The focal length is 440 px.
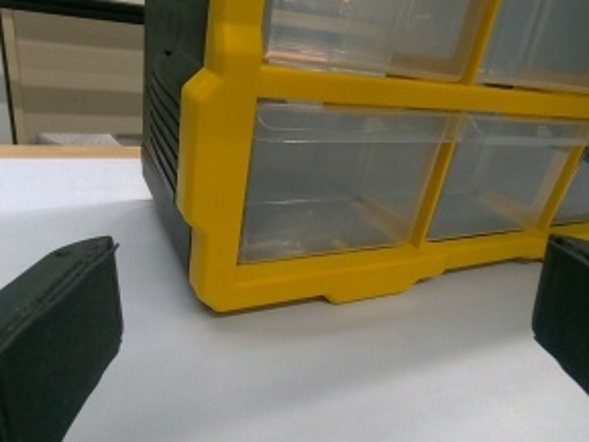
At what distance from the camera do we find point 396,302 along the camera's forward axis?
0.257m

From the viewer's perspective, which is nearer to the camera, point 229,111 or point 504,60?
point 229,111

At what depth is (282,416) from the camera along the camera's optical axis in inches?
6.77

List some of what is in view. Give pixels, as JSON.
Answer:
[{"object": "yellow organizer", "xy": [253, 186]}]

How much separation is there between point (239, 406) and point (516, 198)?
235mm

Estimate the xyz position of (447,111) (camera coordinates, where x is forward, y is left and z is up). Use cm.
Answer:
(22.6, -7.7, 5.5)

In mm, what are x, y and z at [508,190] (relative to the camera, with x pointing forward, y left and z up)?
(298, -141, 20)

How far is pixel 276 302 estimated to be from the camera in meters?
0.223

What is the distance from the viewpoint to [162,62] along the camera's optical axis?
0.760ft

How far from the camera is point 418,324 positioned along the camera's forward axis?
242mm

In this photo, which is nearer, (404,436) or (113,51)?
(404,436)

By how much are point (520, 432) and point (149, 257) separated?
0.203 metres

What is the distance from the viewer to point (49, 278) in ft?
0.226

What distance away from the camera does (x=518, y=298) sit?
0.936 feet

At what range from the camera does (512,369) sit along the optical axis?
22.2cm

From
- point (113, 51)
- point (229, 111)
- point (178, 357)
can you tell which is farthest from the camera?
point (113, 51)

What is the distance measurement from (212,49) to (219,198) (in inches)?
2.26
